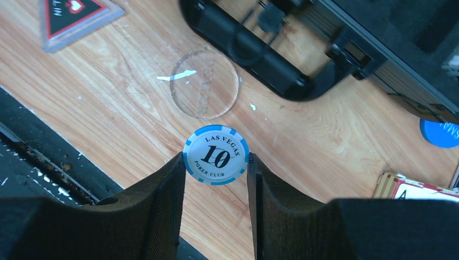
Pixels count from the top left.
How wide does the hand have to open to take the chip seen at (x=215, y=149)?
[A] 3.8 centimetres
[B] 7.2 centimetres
[A] 3.8 centimetres
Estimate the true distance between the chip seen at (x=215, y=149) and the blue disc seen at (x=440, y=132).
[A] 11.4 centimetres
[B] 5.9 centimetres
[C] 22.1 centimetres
[C] 22.1 centimetres
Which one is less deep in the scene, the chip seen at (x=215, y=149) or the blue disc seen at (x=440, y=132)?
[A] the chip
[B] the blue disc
[A] the chip
